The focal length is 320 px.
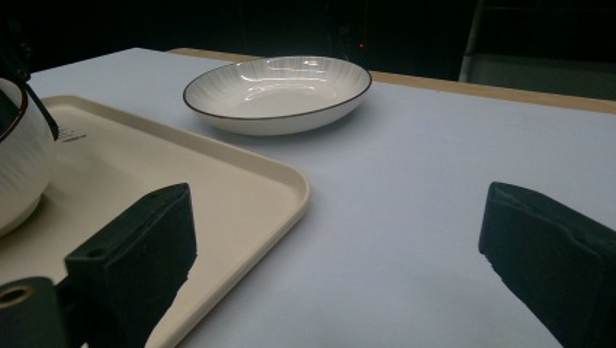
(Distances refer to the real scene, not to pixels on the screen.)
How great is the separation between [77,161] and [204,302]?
0.202 m

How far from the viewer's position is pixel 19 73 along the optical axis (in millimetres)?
214

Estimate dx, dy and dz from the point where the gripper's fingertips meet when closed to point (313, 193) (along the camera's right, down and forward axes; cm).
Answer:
(-0.5, 0.7, 9.9)

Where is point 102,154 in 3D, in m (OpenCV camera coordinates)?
(-0.174, -0.016, 0.266)

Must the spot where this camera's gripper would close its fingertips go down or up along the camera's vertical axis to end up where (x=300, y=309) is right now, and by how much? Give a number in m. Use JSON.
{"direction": "down", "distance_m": 0.055}

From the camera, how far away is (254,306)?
0.145 meters

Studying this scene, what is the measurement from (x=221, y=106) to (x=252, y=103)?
0.032 meters

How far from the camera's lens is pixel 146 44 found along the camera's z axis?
81.1cm

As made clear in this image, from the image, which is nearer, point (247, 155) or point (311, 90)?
point (247, 155)

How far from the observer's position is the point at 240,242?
0.576 ft

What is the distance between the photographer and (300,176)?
8.07 inches

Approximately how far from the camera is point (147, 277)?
0.215 feet

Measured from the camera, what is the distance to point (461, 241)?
17.1 centimetres

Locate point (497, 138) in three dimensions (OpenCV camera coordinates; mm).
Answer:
(158, -29, 260)

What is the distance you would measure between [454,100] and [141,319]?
1.120 ft

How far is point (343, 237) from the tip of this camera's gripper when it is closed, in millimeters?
73

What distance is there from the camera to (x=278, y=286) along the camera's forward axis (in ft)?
0.502

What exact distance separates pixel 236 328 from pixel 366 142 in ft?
0.582

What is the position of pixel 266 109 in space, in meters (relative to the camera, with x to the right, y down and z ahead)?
(-0.042, -0.066, 0.326)

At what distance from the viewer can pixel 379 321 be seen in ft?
0.446

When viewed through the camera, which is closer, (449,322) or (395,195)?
(449,322)

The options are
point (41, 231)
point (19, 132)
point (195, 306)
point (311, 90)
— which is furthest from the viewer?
point (311, 90)

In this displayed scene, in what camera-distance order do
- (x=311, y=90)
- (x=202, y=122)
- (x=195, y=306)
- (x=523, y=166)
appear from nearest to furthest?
(x=195, y=306) → (x=523, y=166) → (x=202, y=122) → (x=311, y=90)

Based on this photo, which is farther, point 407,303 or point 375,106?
point 375,106

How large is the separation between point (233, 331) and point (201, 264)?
4.3 centimetres

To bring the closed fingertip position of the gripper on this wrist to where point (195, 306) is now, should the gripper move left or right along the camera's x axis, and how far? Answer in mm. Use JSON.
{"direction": "left", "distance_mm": 56}

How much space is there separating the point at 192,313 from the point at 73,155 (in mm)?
218
